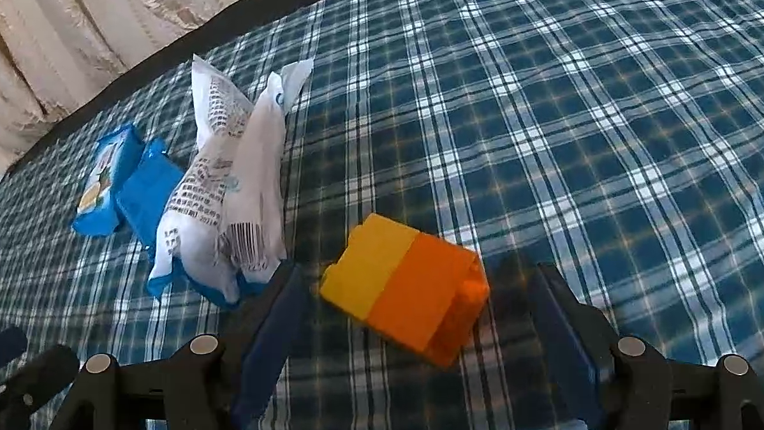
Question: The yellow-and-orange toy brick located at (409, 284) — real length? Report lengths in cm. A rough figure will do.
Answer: It's about 5 cm long.

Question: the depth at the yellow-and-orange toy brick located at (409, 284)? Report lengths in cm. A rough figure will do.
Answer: Roughly 10 cm from the viewpoint.

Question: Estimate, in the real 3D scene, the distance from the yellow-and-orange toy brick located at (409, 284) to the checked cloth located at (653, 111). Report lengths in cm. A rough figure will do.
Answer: Around 13 cm.

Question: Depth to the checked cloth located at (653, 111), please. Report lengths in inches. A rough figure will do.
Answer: 6 in, roughly.

